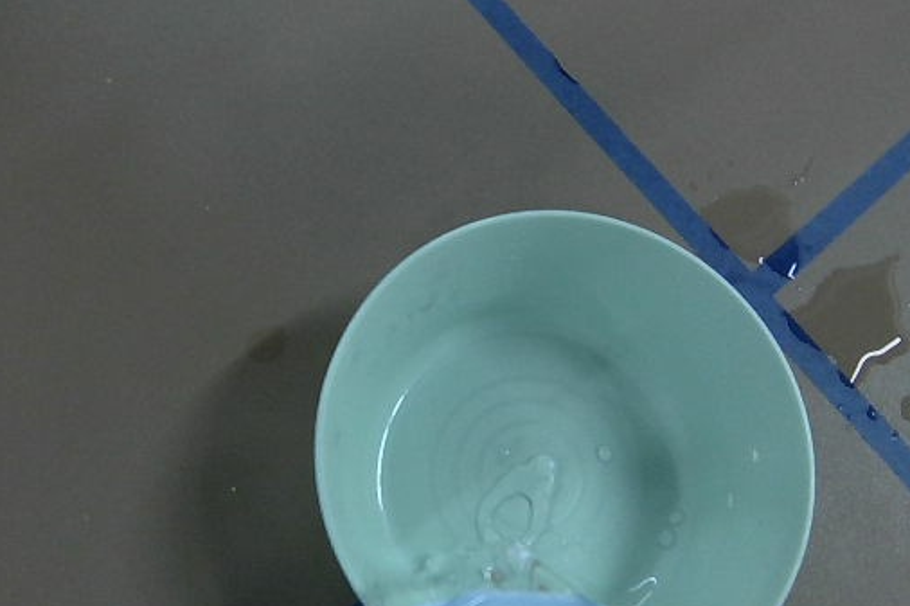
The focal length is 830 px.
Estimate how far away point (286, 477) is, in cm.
23.0
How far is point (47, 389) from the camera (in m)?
0.23
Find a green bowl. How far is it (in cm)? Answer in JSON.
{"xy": [558, 410], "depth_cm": 24.1}
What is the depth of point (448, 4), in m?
0.28
